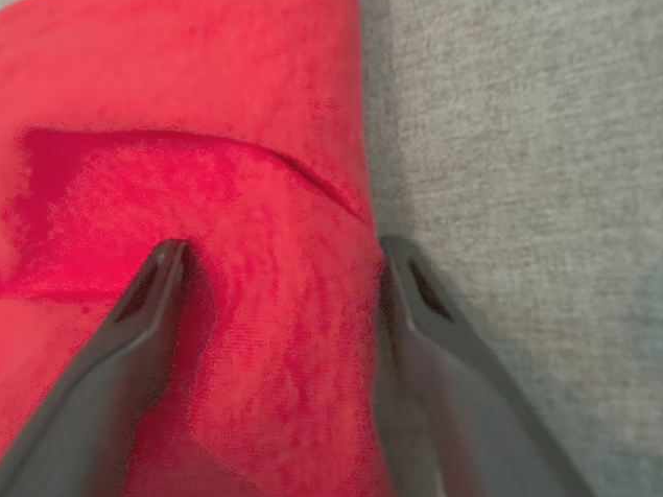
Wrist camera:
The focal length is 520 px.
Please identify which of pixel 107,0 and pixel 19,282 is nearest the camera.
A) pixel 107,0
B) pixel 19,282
A

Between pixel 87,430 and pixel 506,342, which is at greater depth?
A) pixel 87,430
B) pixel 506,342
B

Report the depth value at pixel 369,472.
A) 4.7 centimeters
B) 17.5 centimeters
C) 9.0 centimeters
C

